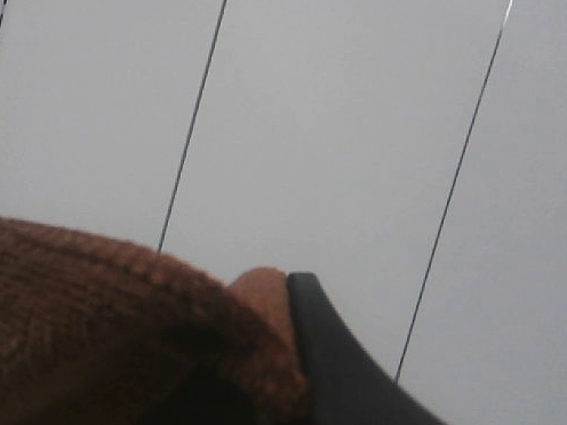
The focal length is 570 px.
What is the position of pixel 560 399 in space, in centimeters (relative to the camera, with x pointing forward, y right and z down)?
(76.8, 35.7, 23.9)

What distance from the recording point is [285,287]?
4.33 inches

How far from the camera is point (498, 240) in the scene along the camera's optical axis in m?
0.749

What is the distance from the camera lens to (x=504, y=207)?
0.740 m

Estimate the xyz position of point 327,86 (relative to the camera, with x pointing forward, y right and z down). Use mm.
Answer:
(765, 60, -171)

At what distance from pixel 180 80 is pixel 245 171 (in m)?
0.163

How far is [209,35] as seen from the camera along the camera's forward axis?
79.2cm

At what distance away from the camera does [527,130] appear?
2.357 ft

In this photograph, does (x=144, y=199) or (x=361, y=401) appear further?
(x=144, y=199)

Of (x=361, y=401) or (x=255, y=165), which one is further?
(x=255, y=165)

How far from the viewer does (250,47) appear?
780mm

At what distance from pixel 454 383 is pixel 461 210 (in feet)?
0.770

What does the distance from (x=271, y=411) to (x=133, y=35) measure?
82.4 centimetres

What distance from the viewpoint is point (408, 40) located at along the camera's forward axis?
733 mm

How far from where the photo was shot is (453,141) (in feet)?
2.434

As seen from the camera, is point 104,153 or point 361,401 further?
point 104,153

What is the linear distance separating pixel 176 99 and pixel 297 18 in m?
0.210
